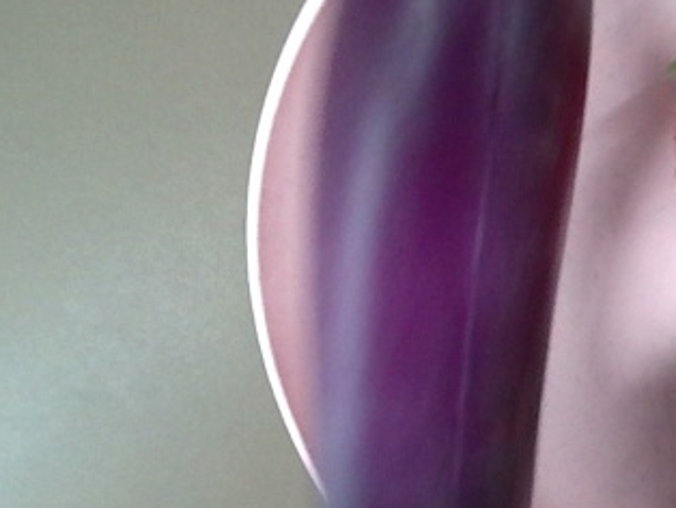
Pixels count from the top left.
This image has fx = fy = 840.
Prompt: Can you tell if point (487, 498) is more than 20 centimetres away from the camera?
Response: No

Prompt: What's the distance to point (489, 166) from the camera position?
Response: Around 11.5 centimetres

Prompt: what is distance of point (627, 336) to the camera
Response: Around 16.2 centimetres

Prompt: how far away is point (487, 498) from point (261, 272)
Response: Around 7.6 centimetres

Prompt: i need the depth for point (265, 80)
Response: Around 20.0 centimetres

Prompt: What depth would a depth sensor at the camera report for point (261, 272)?
Response: Around 18.4 centimetres

Prompt: Which of these is closer to the viewer: point (522, 235) or point (618, 425)?
Response: Point (522, 235)

